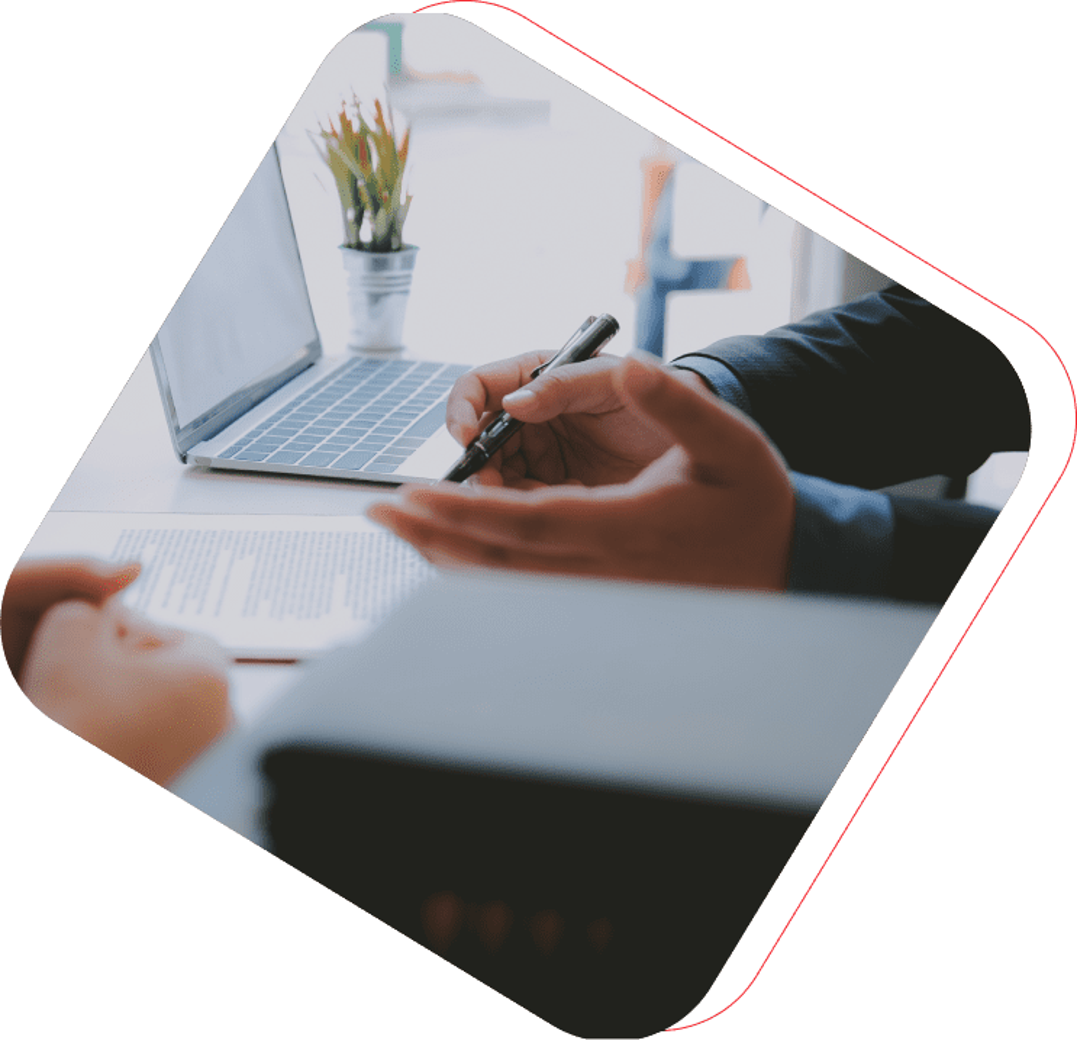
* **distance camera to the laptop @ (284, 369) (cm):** 108.9
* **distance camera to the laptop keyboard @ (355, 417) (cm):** 105.4
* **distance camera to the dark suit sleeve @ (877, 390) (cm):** 98.2
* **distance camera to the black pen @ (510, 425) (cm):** 99.1
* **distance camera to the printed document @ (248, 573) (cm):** 96.3
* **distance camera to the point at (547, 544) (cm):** 92.5
